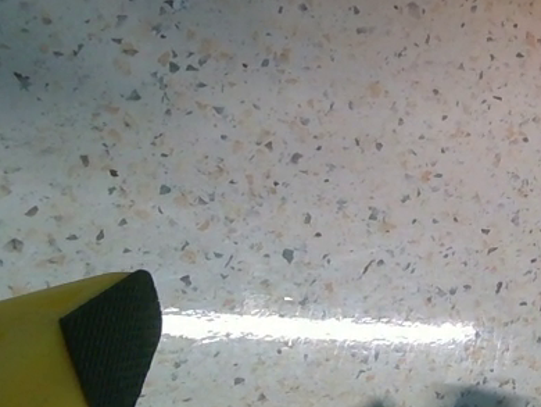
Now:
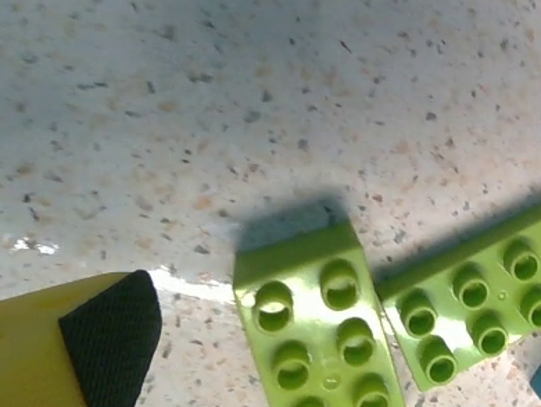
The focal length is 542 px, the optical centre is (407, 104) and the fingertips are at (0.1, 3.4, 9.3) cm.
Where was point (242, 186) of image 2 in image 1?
out of view
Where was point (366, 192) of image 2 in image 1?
out of view
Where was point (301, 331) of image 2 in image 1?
out of view
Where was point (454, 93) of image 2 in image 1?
[259, 356]
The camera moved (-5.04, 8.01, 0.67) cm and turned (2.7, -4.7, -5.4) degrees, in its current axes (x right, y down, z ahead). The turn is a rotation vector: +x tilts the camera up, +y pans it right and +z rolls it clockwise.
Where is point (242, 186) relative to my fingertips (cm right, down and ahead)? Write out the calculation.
Same point in image 1: out of view, so can't triangulate
Estimated depth ≈ 13.9 cm
Right of the camera = (x - centre x) × depth / focal length = (242 - 407) × 13.9 / 542 = -4.2 cm
Down from the camera = (y - centre y) × depth / focal length = (186 - 104) × 13.9 / 542 = 2.1 cm
Offset = (right, down, depth) - fingertips = (-4.2, 2.1, 13.9) - (0.1, 3.4, 9.3) = (-4.3, -1.3, 4.6) cm
Between the fingers? no
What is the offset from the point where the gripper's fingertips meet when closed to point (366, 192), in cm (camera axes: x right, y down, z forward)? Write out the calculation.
Same point in image 1: out of view, so can't triangulate
Estimated depth ≈ 14.8 cm
Right of the camera = (x - centre x) × depth / focal length = (366 - 407) × 14.8 / 542 = -1.1 cm
Down from the camera = (y - centre y) × depth / focal length = (192 - 104) × 14.8 / 542 = 2.4 cm
Offset = (right, down, depth) - fingertips = (-1.1, 2.4, 14.8) - (0.1, 3.4, 9.3) = (-1.2, -1.0, 5.5) cm
Between the fingers? no
